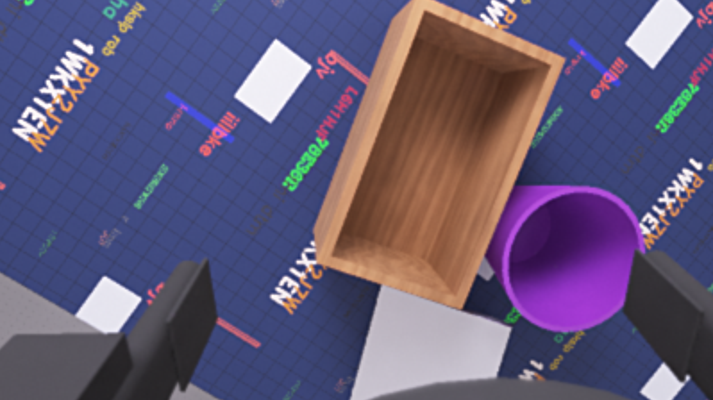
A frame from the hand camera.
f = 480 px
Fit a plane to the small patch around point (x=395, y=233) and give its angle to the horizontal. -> about 0°
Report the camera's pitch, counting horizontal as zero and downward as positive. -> about 77°
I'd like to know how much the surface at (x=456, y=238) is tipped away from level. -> about 90°
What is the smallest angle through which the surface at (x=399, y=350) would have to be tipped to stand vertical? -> about 68°
